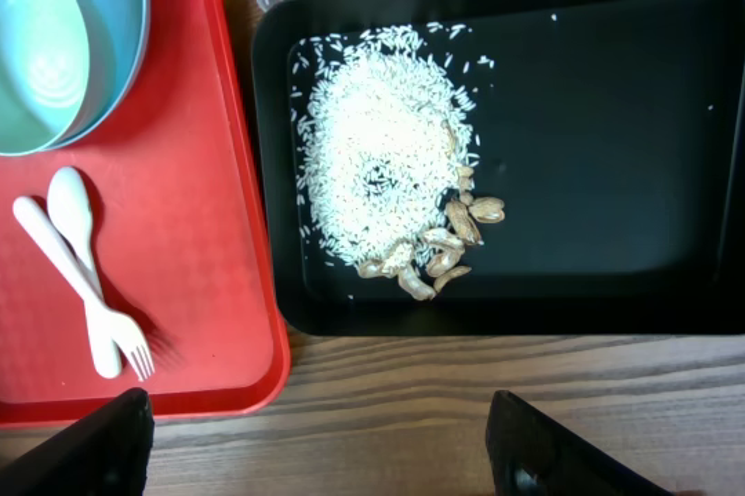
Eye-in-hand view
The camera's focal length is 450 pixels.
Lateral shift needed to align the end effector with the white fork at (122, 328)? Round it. left 14 centimeters
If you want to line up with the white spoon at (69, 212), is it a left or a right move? left
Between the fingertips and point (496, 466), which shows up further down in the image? point (496, 466)
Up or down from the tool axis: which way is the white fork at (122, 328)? down
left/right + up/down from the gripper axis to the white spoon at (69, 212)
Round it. left 18 centimeters; down 4 centimeters
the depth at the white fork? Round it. ~32 centimeters
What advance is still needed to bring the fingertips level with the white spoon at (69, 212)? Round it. ~22 centimeters
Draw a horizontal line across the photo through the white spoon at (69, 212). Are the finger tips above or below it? below
